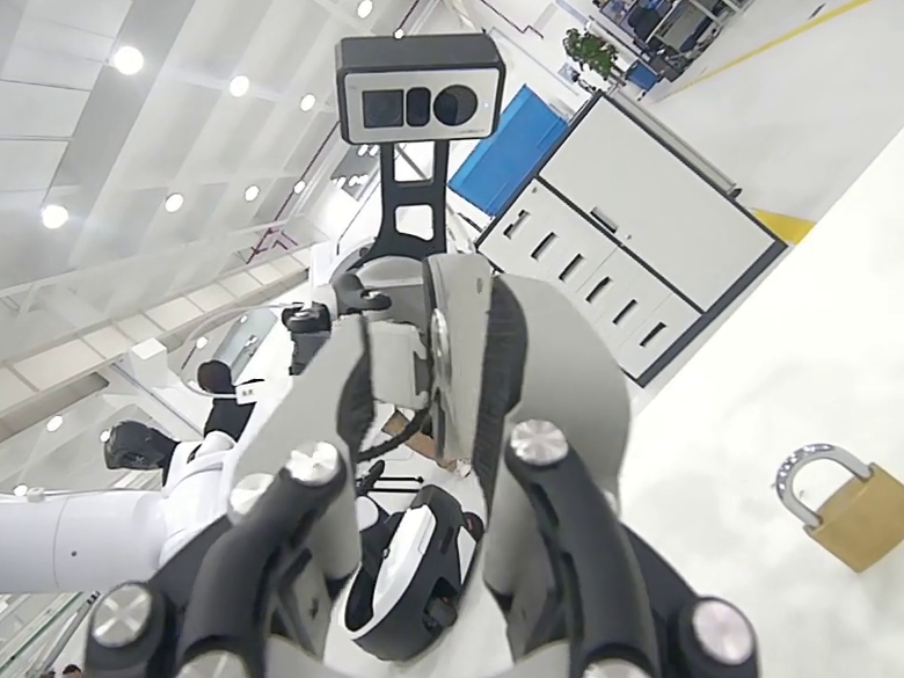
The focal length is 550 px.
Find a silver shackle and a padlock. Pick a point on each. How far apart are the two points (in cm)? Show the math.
Silver shackle: pixel (817, 451), depth ≈ 24.0 cm
Padlock: pixel (868, 515), depth ≈ 23.8 cm
Difference in the image plane ≈ 3.8 cm
Depth difference = 24.0 - 23.8 = 0.2 cm
Straight-line distance = sqrt(difference in the image plane^2 + depth difference^2) = sqrt(3.8^2 + 0.2^2) = 3.8 cm
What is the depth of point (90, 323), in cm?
529.2
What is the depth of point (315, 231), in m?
6.66
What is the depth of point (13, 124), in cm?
317.0
